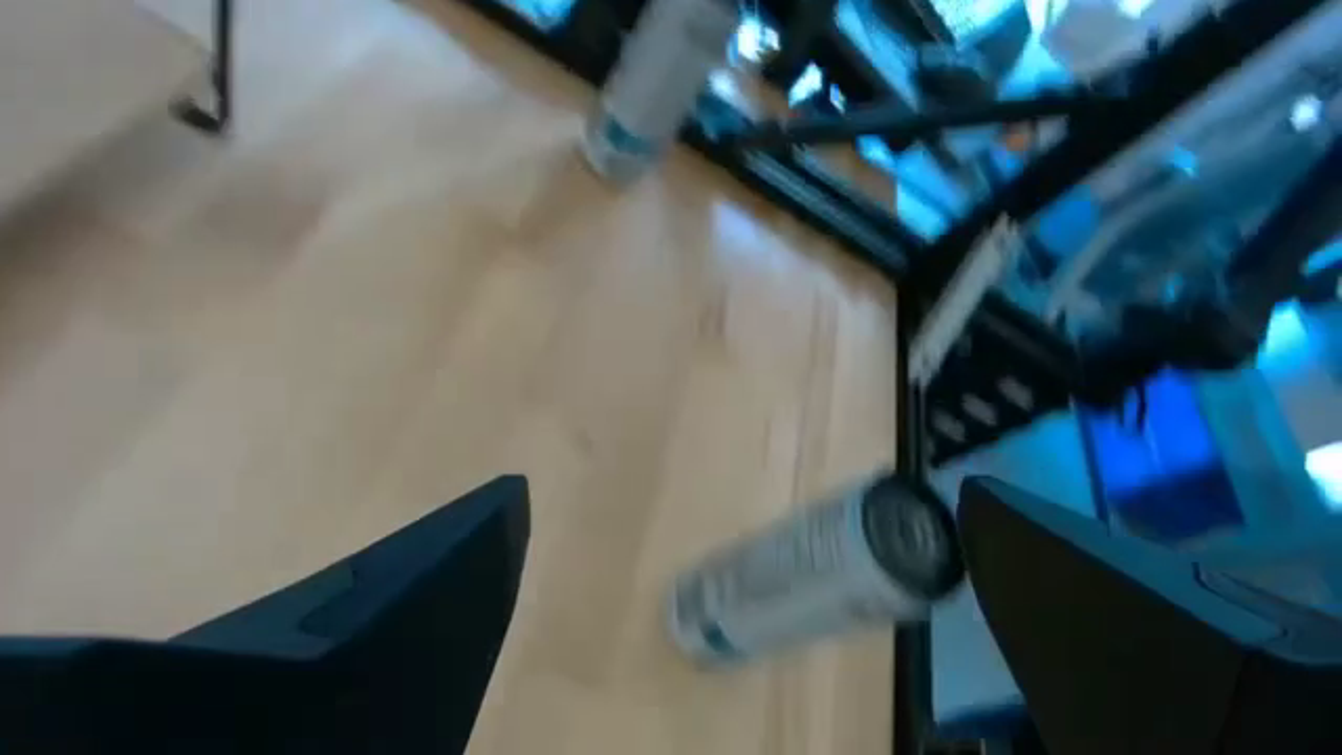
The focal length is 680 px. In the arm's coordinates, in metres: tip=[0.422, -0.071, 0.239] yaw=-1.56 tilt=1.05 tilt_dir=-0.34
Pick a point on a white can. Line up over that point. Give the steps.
White can: at (850, 567)
Spot straight below the gripper: (403, 716)
Gap right in the picture ≈ 0.122 m
Gap up in the picture ≈ 0.043 m
Picture right, in the arm's axes = (cos(yaw), sin(yaw)) = (cos(-1.56), sin(-1.56)) = (0.011, -1.000)
Picture up, in the arm's axes = (-sin(yaw), cos(yaw)) = (1.000, 0.011)
Move = gap right × picture right + gap up × picture up = 0.122 × (0.011, -1.000) + 0.043 × (1.000, 0.011) = (0.044, -0.122) m
Goal = tip + move = (0.422, -0.071) + (0.044, -0.122) = (0.466, -0.193) m
Length of the move = √(0.044² + (-0.122)²) = 0.130 m
Already lined up (within 0.02 m)? 0.130 ≥ 0.02, so no
